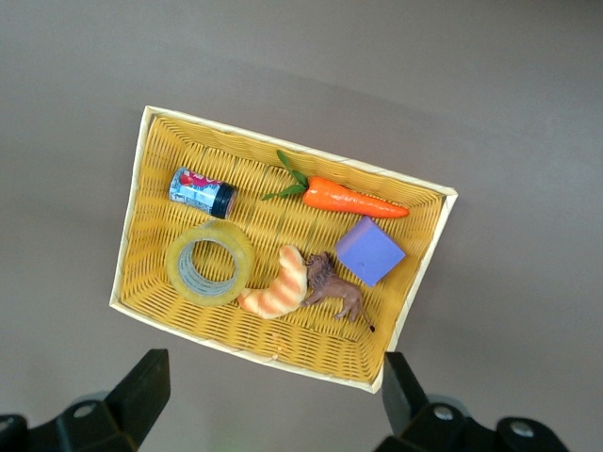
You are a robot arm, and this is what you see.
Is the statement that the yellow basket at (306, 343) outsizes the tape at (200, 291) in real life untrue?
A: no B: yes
A
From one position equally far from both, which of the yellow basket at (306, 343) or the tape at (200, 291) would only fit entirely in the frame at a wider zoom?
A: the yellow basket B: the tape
A
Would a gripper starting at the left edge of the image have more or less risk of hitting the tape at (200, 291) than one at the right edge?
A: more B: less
A
